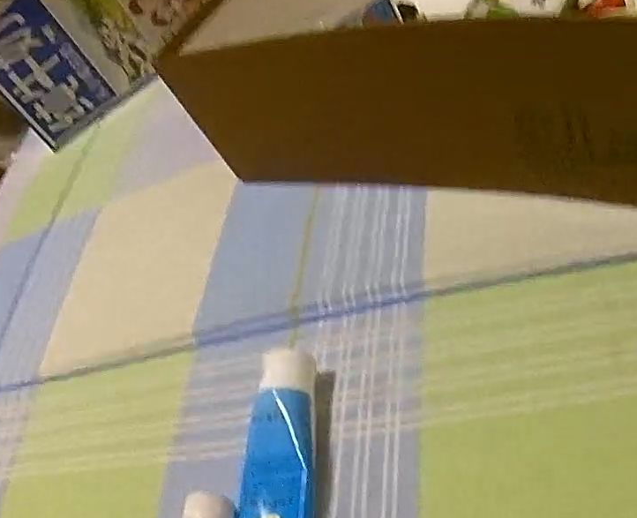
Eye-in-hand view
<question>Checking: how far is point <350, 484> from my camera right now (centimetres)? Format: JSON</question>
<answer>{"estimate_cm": 29.3}</answer>
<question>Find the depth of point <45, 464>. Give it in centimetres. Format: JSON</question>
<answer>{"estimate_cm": 39.9}</answer>
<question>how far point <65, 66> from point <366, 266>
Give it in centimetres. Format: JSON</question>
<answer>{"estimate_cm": 44.1}</answer>
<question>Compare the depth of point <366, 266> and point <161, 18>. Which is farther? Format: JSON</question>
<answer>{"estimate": "point <161, 18>"}</answer>
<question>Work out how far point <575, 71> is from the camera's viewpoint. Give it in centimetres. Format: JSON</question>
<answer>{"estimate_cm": 26.9}</answer>
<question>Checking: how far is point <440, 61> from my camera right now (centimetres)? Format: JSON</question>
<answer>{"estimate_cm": 30.2}</answer>
